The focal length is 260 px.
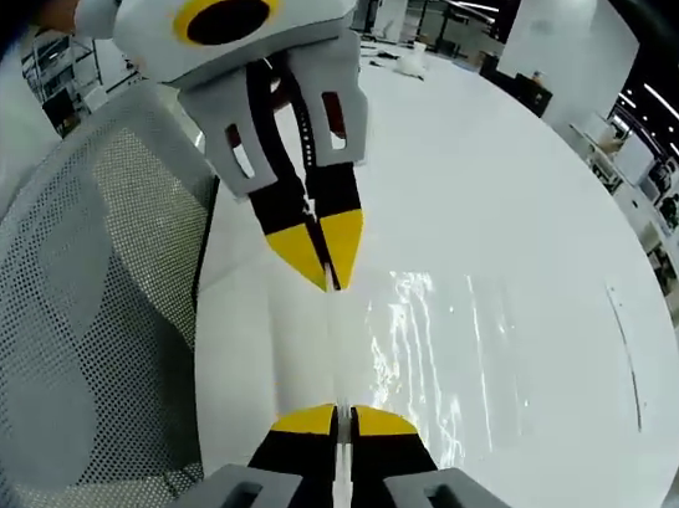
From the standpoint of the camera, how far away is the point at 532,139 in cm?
58.9

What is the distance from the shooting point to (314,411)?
91 millimetres

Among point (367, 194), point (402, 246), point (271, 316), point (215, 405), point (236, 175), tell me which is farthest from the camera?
point (367, 194)

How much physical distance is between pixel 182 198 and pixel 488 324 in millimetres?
332

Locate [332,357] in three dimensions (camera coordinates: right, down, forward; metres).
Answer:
(-0.005, 0.077, 0.185)

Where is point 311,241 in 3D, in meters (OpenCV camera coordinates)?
(-0.015, -0.007, 0.136)

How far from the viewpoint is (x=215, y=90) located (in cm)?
9.1

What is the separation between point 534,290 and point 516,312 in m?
0.053

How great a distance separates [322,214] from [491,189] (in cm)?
34.1

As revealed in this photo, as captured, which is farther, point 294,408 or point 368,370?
point 368,370

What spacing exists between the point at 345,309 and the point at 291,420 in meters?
0.131

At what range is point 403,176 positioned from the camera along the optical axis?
1.070ft

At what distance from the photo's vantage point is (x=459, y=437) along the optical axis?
0.502 ft

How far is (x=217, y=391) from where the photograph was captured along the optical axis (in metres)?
0.157

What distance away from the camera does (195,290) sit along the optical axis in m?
0.211

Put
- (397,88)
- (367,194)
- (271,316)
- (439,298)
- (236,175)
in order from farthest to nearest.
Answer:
(397,88)
(367,194)
(439,298)
(271,316)
(236,175)

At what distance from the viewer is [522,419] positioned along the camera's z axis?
160 mm

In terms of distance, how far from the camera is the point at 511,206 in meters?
0.335

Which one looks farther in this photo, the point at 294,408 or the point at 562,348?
the point at 562,348

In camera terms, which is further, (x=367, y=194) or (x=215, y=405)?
(x=367, y=194)

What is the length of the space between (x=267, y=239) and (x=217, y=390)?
0.121 m

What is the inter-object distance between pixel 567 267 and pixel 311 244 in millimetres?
386

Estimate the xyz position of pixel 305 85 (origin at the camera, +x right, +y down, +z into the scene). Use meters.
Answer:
(-0.015, -0.075, 0.097)
